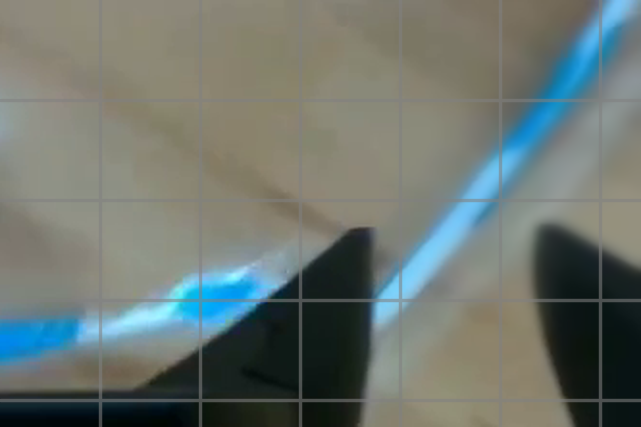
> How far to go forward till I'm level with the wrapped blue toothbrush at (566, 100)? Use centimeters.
6.0
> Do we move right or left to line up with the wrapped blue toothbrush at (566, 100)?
right
